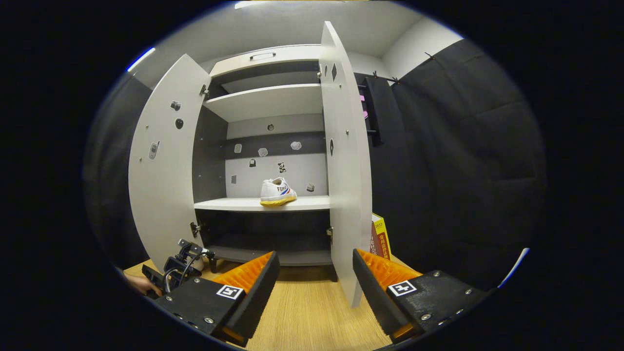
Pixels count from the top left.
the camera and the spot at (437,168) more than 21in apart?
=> yep
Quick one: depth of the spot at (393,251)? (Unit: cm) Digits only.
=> 83.6
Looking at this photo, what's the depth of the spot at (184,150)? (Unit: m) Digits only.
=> 0.367
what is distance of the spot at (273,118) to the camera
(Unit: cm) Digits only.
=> 71.3
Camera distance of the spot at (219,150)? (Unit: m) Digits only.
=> 0.626
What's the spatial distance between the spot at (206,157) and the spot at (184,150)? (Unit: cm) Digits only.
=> 16.3
